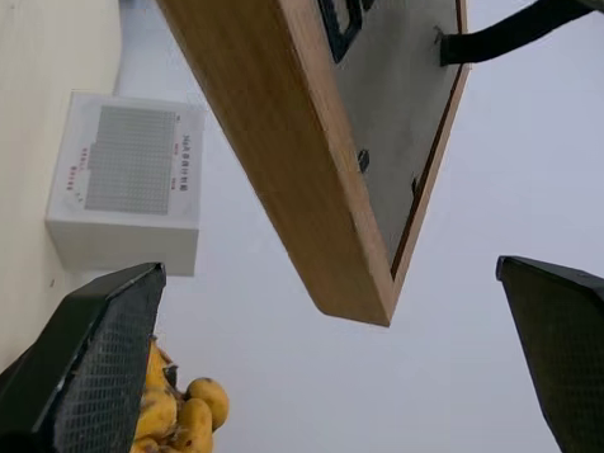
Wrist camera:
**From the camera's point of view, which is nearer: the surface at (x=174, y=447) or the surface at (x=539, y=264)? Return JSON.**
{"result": "surface at (x=539, y=264)"}

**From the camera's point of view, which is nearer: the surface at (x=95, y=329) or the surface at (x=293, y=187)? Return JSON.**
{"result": "surface at (x=95, y=329)"}

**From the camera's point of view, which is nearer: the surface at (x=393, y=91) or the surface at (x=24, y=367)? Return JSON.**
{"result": "surface at (x=24, y=367)"}

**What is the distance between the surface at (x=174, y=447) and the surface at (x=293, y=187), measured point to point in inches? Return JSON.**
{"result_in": 16.1}

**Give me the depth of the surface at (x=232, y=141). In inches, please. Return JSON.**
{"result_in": 4.0}

